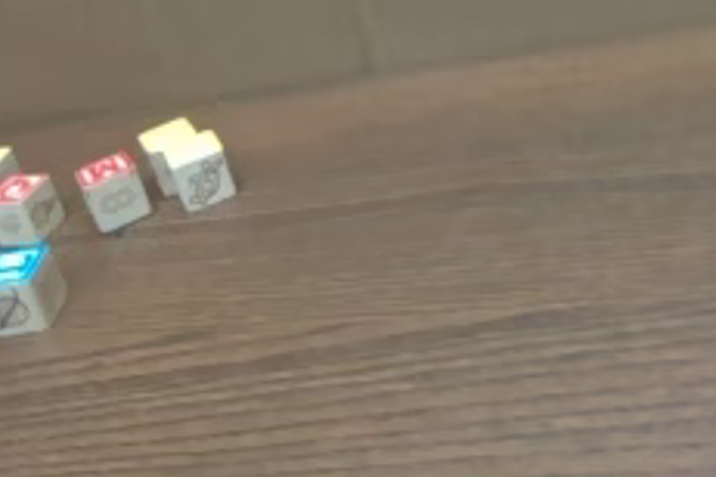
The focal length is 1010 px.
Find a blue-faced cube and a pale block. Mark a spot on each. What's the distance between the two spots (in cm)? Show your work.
Blue-faced cube: pixel (23, 289), depth ≈ 47.4 cm
Pale block: pixel (106, 178), depth ≈ 54.7 cm
Offset across the image ≈ 5.4 cm
Depth offset = 54.7 − 47.4 = 7.3 cm
Distance = √(offset across the image² + depth offset²) = √(5.4² + 7.3²) = 9.1 cm
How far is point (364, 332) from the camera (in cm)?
41.9
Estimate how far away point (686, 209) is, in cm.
43.6
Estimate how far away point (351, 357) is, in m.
0.406
